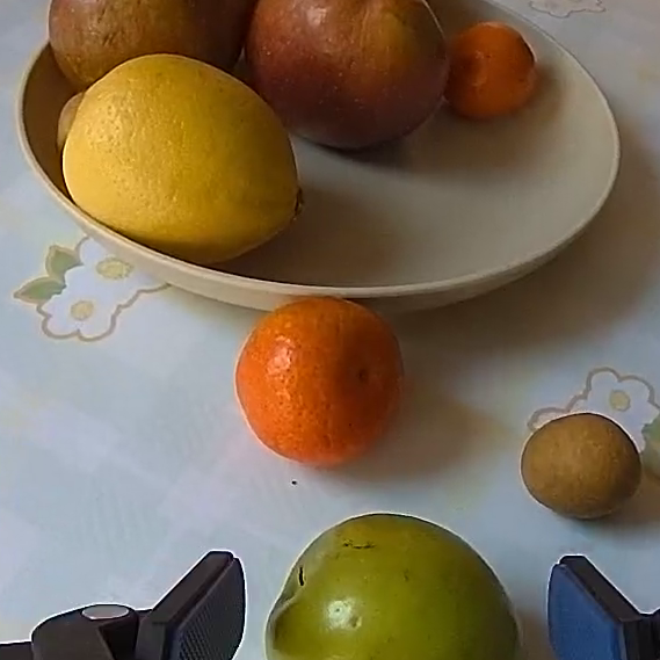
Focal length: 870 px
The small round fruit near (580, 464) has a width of 2.7 cm.
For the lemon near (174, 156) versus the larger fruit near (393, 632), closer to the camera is the larger fruit.
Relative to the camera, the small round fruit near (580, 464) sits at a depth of 19.4 cm.
